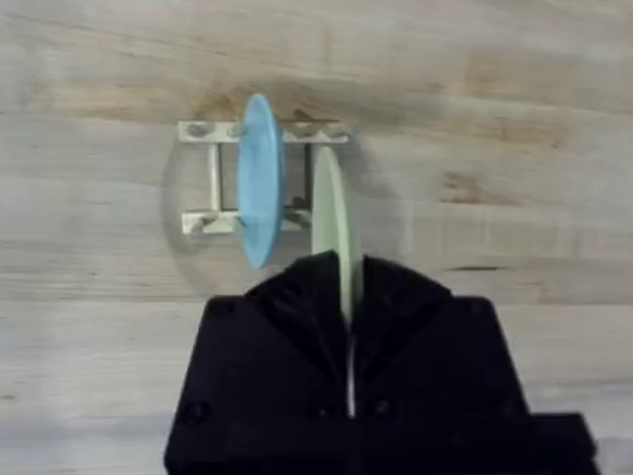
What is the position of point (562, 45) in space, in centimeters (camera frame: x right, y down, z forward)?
(21.5, -16.8, 43.2)

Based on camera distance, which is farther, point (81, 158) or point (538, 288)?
point (538, 288)

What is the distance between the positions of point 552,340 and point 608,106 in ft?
0.732

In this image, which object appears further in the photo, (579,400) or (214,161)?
(579,400)

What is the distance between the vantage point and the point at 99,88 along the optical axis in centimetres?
37.5

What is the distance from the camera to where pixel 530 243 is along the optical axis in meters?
0.457

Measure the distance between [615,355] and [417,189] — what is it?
0.895 ft

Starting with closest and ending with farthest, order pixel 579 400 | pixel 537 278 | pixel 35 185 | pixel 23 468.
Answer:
pixel 35 185 < pixel 23 468 < pixel 537 278 < pixel 579 400

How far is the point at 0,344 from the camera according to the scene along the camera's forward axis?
39.2 cm

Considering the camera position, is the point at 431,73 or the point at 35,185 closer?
the point at 35,185

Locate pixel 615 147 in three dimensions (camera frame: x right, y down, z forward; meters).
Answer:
(0.277, -0.084, 0.457)

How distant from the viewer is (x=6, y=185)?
375 millimetres

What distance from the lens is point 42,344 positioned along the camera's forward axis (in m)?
0.397

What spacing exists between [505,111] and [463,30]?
7.7cm

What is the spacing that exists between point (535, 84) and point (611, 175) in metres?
0.116

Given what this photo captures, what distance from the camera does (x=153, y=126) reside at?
0.385 m

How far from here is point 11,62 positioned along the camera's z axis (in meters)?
0.362

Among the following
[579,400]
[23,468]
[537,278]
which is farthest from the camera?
[579,400]

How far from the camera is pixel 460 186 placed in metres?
0.436

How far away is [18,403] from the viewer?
1.315ft

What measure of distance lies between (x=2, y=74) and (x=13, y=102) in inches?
0.77

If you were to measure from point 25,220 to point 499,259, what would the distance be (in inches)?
15.09

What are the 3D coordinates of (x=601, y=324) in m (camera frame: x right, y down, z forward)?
(0.278, 0.085, 0.486)
